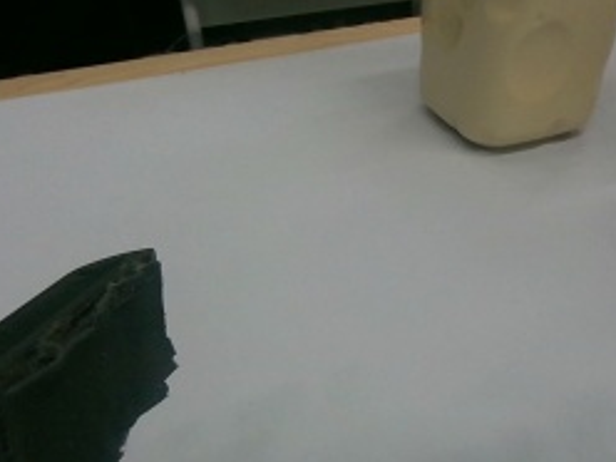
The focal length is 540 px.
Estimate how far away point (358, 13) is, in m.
1.73
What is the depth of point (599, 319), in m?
0.20
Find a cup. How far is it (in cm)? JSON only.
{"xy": [522, 50], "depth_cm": 25.2}
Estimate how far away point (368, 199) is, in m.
0.26
